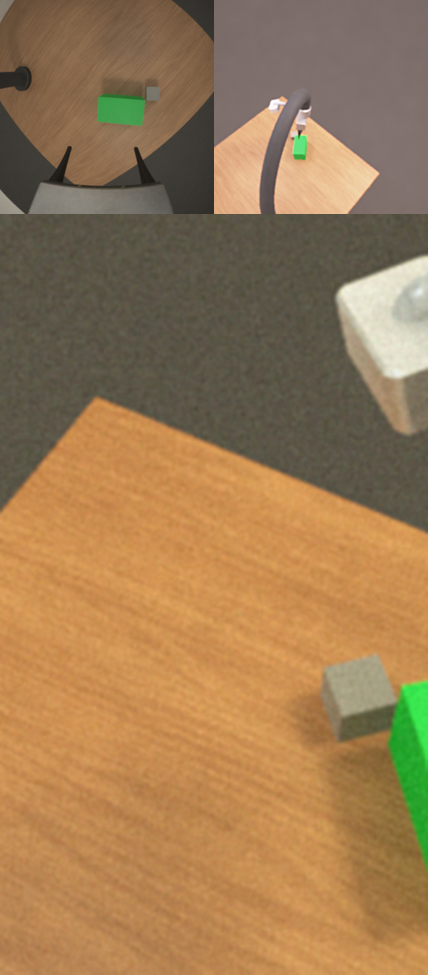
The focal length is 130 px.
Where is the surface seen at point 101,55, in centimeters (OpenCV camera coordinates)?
(-1.4, -14.0, 32.5)

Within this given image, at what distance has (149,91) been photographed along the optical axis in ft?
0.957

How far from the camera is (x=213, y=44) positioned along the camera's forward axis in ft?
0.839

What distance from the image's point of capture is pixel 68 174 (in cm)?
43.1

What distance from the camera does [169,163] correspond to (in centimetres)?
120.5

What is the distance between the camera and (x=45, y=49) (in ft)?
1.141

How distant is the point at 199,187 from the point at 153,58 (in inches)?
76.51

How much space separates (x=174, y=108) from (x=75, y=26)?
0.373 metres

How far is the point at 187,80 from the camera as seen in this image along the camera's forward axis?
29.7 centimetres

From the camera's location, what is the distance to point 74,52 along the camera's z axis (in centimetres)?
33.5

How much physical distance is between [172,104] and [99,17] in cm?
32.0

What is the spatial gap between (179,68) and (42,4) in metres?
0.507

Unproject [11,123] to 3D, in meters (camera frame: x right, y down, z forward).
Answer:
(-1.434, 0.253, 1.507)

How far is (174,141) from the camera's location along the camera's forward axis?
1.152 m

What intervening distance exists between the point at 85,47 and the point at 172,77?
250 mm

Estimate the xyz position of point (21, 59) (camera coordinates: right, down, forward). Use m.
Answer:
(-0.309, -0.178, 0.369)

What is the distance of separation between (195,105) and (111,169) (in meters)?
0.335

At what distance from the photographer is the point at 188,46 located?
277mm
